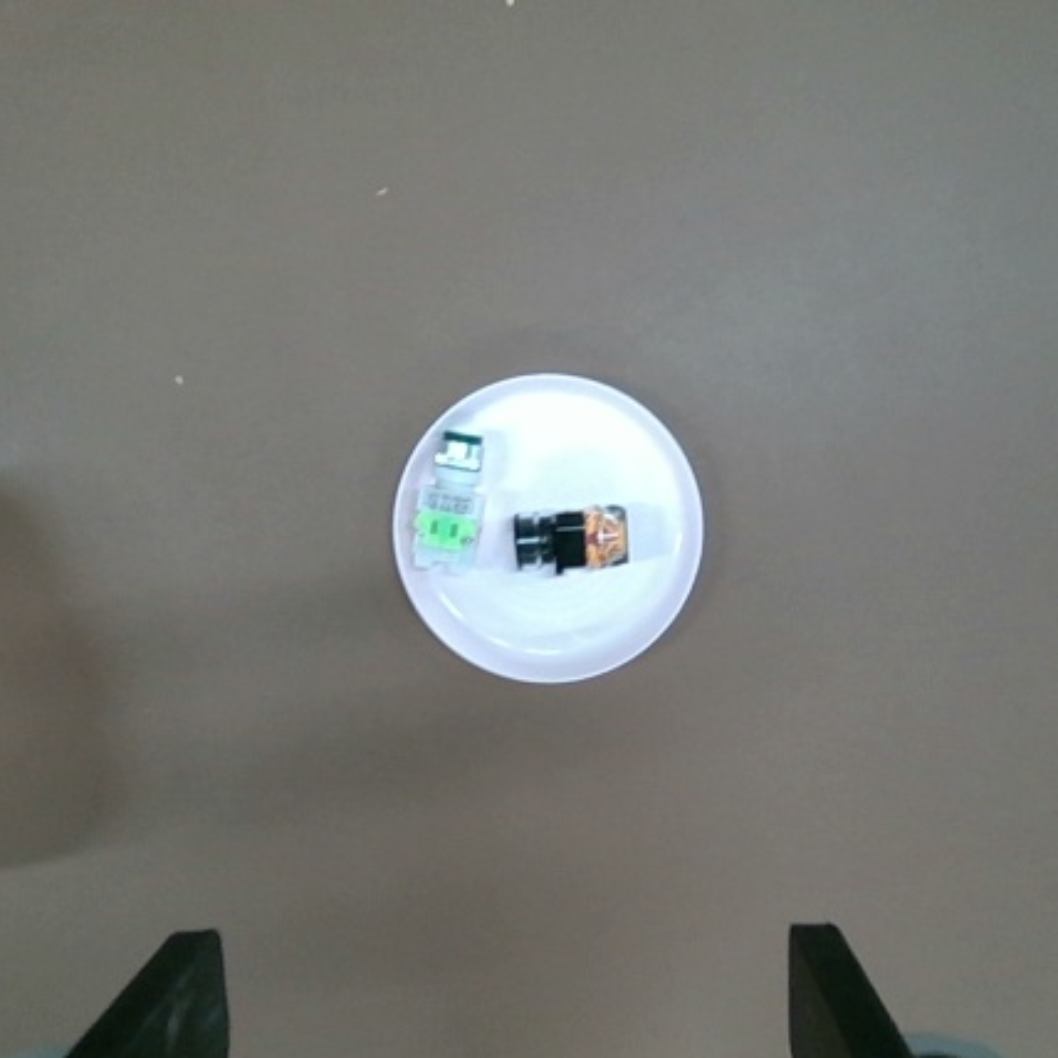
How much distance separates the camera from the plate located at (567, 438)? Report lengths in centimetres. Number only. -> 57.7
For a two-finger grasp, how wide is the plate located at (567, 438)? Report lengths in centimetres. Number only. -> 18.4
